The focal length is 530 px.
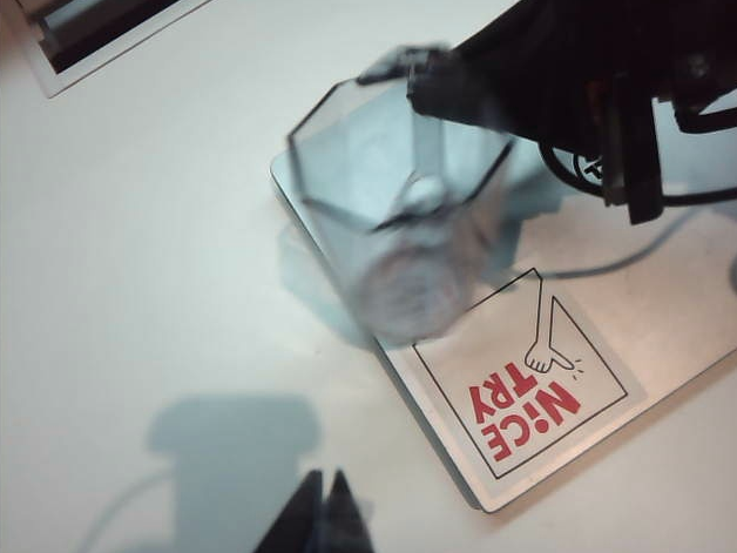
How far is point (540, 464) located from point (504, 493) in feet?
0.074

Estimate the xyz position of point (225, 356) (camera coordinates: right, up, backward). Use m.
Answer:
(-0.082, -0.046, -0.310)

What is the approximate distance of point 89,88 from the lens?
1.234ft

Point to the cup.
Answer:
(398, 217)

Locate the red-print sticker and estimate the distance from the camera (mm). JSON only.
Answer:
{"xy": [527, 393], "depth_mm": 265}

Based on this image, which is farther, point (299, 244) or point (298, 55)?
point (298, 55)

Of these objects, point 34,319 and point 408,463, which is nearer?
point 408,463

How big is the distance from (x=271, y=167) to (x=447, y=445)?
185mm

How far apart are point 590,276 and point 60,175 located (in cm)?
33.7

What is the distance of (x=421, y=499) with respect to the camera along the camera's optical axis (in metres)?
0.276

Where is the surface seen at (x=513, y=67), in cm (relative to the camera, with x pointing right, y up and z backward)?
(5.5, 7.9, -20.1)

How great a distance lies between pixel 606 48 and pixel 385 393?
0.195 meters

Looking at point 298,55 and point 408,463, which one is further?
point 298,55

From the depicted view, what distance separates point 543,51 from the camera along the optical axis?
19.2 cm

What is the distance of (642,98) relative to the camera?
0.597 feet

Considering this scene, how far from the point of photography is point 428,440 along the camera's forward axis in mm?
283

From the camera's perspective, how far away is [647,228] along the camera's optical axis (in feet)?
0.923

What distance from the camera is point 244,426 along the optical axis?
29.7cm

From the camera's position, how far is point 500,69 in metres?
0.206
